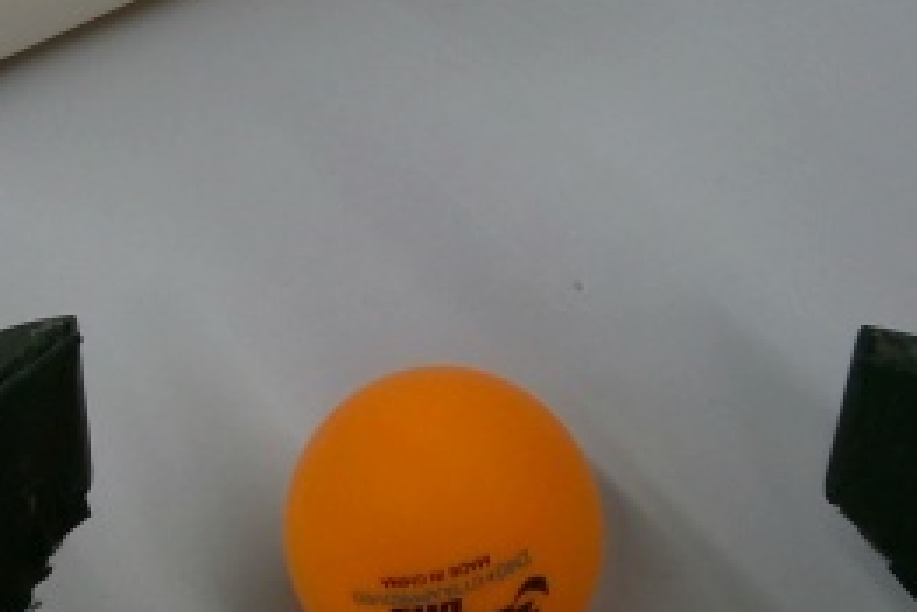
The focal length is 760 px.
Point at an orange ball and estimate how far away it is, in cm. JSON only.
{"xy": [446, 508], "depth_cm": 8.3}
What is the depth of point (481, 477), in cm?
8.5
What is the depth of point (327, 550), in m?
0.09
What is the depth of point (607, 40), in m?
0.19
